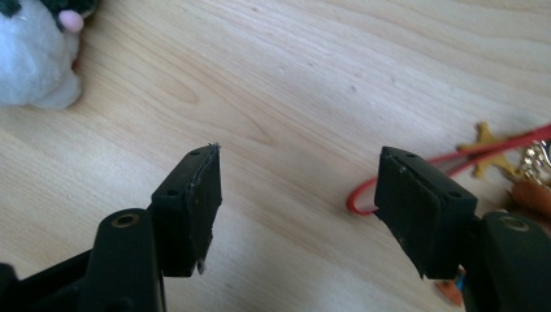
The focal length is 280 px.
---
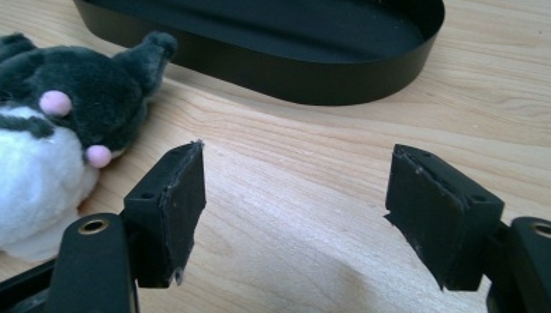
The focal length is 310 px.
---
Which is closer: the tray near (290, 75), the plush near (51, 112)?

the plush

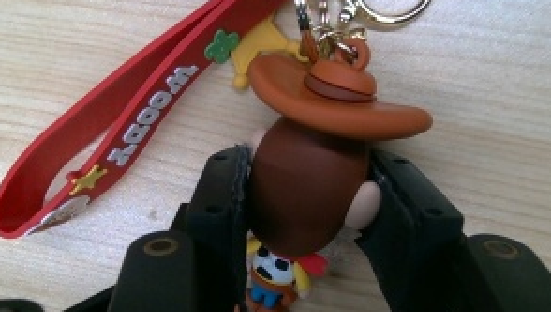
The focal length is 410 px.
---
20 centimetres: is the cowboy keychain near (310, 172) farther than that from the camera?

no

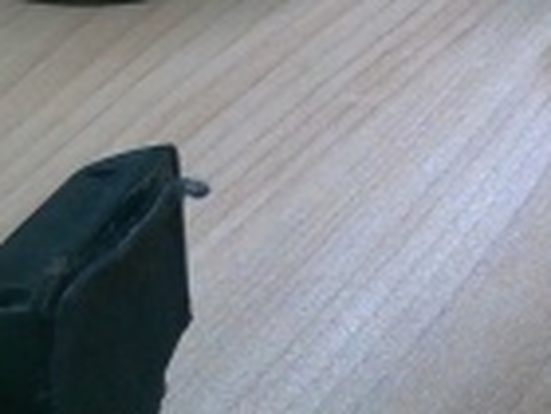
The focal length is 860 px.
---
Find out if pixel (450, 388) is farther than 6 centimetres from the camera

yes

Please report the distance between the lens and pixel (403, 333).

about 15 centimetres

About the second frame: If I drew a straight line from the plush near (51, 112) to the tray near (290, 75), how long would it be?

about 11 centimetres

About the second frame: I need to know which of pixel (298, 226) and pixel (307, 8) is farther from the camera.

pixel (307, 8)

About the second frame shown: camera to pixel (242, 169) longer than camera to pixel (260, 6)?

no

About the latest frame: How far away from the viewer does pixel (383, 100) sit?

about 17 centimetres

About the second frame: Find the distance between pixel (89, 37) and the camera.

about 24 centimetres

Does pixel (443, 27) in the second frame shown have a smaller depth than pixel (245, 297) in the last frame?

no

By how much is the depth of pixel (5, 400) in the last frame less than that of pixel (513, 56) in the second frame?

14 centimetres

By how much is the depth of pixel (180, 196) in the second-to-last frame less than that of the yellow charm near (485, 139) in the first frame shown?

4 centimetres

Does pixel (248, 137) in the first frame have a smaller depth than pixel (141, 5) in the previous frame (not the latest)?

no

